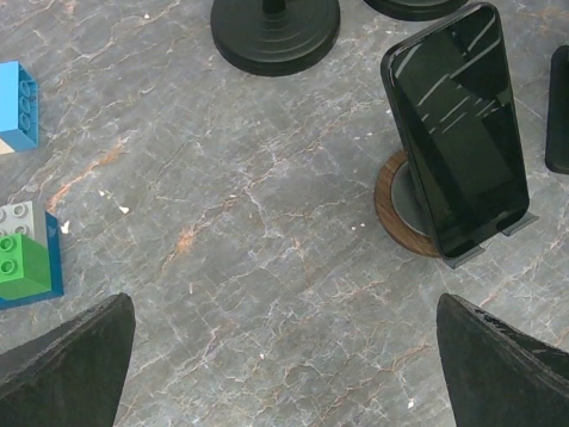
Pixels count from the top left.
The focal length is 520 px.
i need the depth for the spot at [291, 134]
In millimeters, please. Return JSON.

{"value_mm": 421}

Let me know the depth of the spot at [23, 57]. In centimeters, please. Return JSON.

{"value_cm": 47}

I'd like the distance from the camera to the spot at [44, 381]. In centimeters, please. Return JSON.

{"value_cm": 9}

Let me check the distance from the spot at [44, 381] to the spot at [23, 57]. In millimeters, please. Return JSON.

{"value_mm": 449}

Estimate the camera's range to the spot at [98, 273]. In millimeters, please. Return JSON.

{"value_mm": 388}

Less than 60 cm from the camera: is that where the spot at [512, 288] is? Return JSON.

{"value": true}

